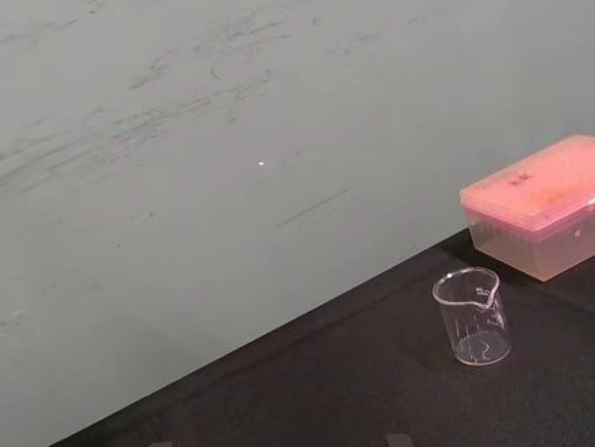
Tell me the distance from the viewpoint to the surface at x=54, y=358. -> 67.5 centimetres.
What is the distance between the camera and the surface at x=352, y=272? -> 77.2 centimetres.
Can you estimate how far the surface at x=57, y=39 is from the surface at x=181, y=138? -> 17.3 centimetres.
